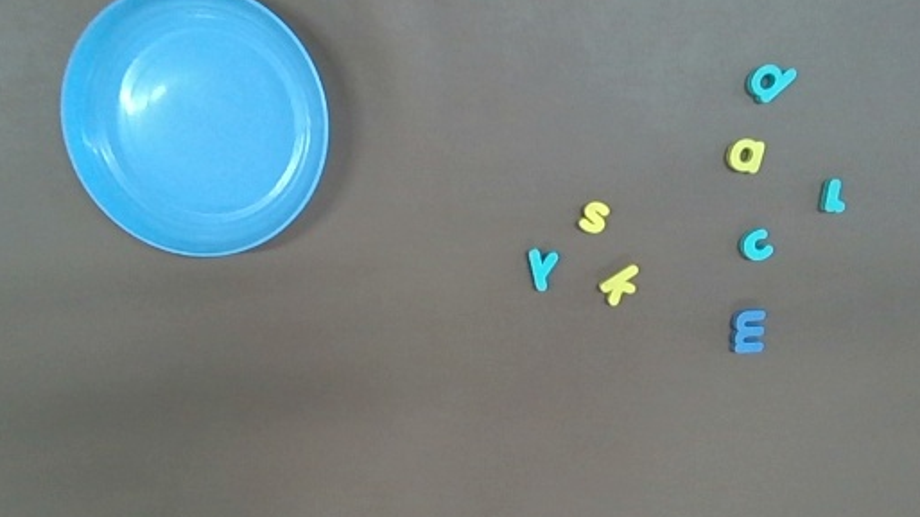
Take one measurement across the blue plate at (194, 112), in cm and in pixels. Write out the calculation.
Physical size: about 19.6 cm
Opposite edges: (61, 118), (327, 118)
Size in the image = 327 - 61 = 266 px
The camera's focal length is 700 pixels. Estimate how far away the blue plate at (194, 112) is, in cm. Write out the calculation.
Depth = focal length * physical size / size in the image = 700 * 19.6 / 266 = 51.6 cm
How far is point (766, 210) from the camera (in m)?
0.551
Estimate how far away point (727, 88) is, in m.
0.527
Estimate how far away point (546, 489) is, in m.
0.617
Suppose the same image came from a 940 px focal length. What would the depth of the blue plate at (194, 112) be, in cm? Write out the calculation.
Depth = focal length * physical size / size in the image = 940 * 19.6 / 266 = 69.3 cm
